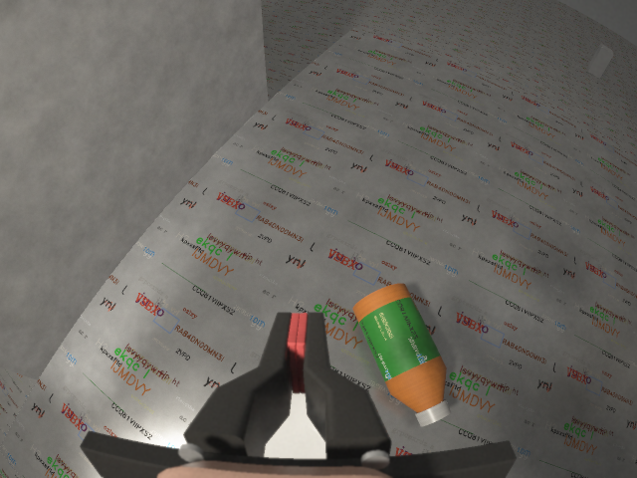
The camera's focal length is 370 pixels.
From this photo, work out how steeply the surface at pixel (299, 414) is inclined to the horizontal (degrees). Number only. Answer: 38
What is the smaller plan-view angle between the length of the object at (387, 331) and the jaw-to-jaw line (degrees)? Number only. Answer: 69
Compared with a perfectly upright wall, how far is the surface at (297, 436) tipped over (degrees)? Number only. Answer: 90
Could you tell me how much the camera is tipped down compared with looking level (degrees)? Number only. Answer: 60
